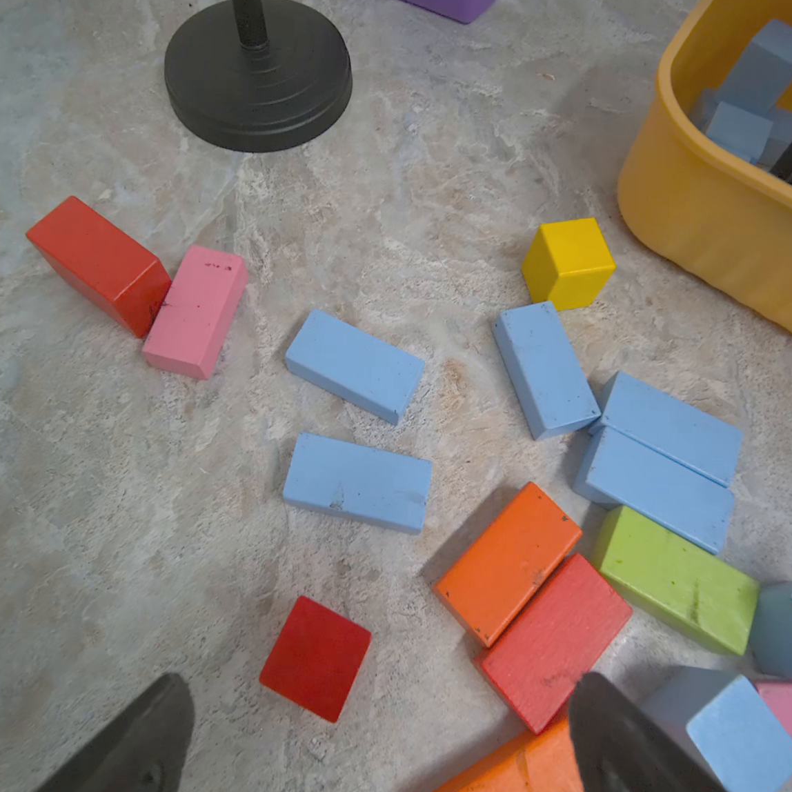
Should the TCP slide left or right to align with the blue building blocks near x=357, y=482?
left

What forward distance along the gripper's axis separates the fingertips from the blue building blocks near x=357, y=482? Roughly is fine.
approximately 10cm

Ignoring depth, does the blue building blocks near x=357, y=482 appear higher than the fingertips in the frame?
yes

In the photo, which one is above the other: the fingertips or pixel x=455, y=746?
the fingertips

